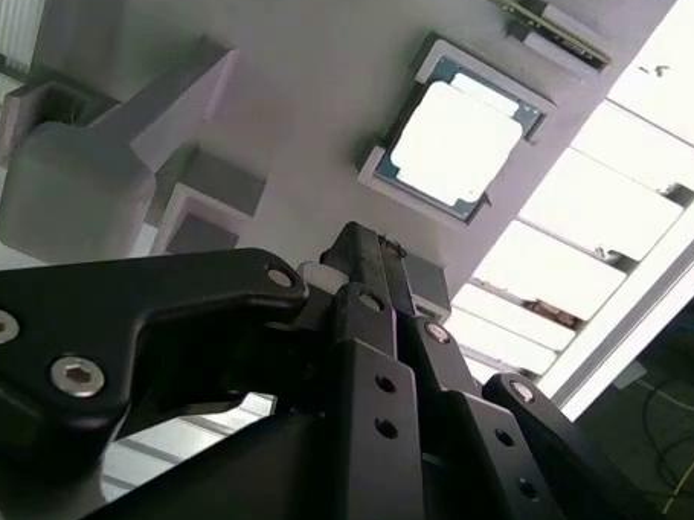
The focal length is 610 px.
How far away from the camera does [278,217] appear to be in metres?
0.283

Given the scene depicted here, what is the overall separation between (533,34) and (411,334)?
0.142 m

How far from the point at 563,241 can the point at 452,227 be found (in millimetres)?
56

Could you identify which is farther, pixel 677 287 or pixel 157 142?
pixel 677 287

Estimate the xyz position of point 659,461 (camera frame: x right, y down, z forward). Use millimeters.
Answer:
(773, 499, 1488)

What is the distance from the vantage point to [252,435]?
0.264ft

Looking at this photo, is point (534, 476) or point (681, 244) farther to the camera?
point (681, 244)

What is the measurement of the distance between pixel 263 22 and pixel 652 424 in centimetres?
148.7

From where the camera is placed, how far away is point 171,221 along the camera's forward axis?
0.797ft

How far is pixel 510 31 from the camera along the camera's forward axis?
242mm

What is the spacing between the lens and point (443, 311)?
10.27 inches

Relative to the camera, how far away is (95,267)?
3.52 inches

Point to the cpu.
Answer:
(450, 142)

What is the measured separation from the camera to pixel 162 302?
0.089 metres

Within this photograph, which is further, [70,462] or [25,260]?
[25,260]

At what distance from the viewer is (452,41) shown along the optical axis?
245 mm

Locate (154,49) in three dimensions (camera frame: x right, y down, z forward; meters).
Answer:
(-0.079, -0.086, 0.249)

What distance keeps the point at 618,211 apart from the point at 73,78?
24.9 cm
